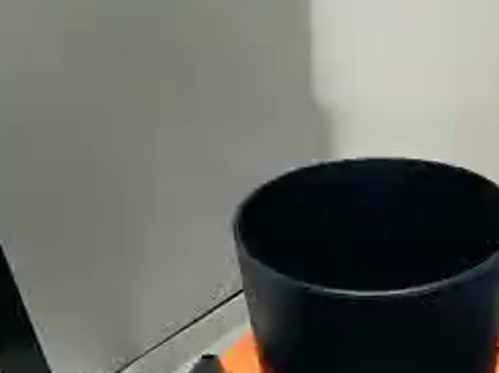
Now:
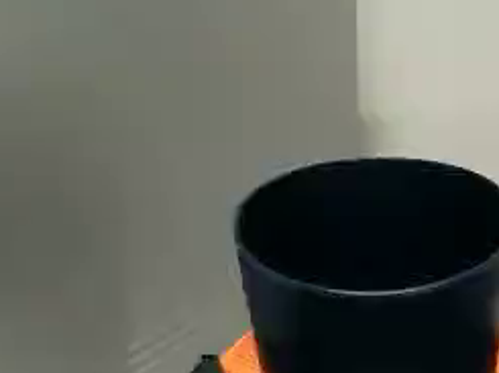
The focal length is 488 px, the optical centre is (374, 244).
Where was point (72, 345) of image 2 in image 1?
[99, 275]
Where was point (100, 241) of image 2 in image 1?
[119, 198]
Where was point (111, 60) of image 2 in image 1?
[125, 67]
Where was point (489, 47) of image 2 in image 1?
[419, 51]
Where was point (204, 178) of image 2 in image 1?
[193, 154]
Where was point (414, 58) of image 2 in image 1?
[361, 59]
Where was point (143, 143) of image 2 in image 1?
[148, 127]
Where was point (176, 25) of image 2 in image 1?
[170, 40]
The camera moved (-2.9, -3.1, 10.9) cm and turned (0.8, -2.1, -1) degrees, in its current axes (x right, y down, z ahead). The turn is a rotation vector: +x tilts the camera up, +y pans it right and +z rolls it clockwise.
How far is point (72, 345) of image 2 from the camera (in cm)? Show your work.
Same point in image 1: (99, 275)
Lens distortion: small
Corrected for the turn = (99, 275) rotated by (-0.8, 2.1, 1) degrees = (121, 277)
Parallax in y = 277 − 345 = -68 px
Pixels from centre = 277 − 244 = 33 px
Depth = (focal length × move down − pixels from centre × move ahead) / parallax = (488 × (-3.1) − 33 × 10.9) / (-68) = (-1512.8 − 359.7) / (-68) = -1872.5 / (-68) = 27.5 cm
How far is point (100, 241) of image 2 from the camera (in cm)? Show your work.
Same point in image 1: (119, 198)
Lens distortion: small
Corrected for the turn = (119, 198) rotated by (-0.8, 2.1, 1) degrees = (142, 201)
Parallax in x = 142 − 100 = 42 px
Pixels from centre = 142 − 374 = -232 px
Depth = (focal length × move right − pixels from centre × move ahead) / parallax = (488 × (-2.9) − (-232) × 10.9) / 42 = (-1415.2 − (-2528.8)) / 42 = 1113.6 / 42 = 26.5 cm
